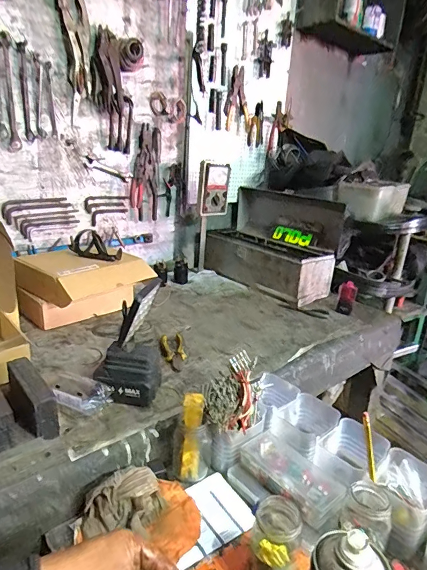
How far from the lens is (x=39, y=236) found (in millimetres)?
1121

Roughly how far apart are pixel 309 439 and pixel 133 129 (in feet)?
3.289

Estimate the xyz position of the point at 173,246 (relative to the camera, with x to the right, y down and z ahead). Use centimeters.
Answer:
(-14.8, -14.4, 145.2)

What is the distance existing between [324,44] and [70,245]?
1.419 meters

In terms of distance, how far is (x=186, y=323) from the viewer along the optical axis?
105.8cm

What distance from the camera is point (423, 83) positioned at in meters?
2.189

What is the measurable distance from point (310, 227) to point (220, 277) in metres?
0.394

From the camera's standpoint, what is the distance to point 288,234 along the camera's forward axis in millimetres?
1493

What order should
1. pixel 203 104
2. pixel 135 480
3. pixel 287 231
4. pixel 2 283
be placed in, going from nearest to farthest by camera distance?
pixel 135 480
pixel 2 283
pixel 203 104
pixel 287 231

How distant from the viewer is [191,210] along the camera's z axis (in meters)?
1.498

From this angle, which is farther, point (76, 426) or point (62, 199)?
point (62, 199)

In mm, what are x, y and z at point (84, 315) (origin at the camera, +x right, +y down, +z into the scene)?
(-338, 80, 1031)

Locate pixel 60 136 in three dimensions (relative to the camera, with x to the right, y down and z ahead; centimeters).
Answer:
(-41.8, -40.7, 107.6)

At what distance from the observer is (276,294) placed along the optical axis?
4.255ft

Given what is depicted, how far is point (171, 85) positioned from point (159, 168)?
0.864 feet

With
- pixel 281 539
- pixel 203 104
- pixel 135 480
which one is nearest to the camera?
pixel 281 539

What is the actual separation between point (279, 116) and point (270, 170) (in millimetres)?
210

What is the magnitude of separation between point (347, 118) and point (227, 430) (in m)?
1.925

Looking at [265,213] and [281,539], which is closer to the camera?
[281,539]

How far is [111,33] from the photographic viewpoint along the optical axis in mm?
1040

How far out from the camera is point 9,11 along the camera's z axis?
905mm

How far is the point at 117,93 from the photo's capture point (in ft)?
3.680

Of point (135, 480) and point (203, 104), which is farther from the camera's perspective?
point (203, 104)
